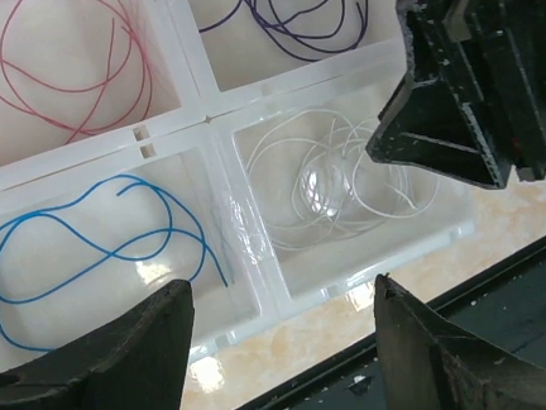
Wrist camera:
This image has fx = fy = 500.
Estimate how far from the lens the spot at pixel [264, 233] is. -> Looks like 28 centimetres.
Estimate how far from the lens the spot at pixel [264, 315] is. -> Looks like 28 centimetres.
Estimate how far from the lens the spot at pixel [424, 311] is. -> Looks like 11 centimetres.
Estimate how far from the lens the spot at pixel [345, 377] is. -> Looks like 39 centimetres.
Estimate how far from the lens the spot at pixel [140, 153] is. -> Looks like 26 centimetres.
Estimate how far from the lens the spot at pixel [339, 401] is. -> Looks like 39 centimetres.
